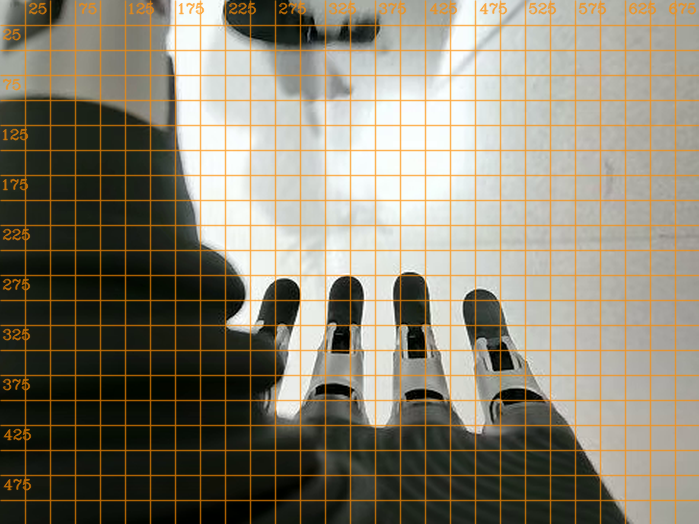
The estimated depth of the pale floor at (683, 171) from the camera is 59.8 cm.
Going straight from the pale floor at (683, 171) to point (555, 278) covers 23.2 cm.
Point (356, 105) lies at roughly 57.6 cm from the camera.
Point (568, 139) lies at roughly 58.7 cm from the camera.
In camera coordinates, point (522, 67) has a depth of 55.6 cm.
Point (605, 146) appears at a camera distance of 59.0 cm.
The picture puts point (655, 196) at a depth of 61.1 cm.
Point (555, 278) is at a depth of 65.9 cm.
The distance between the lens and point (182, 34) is 54.9 cm.
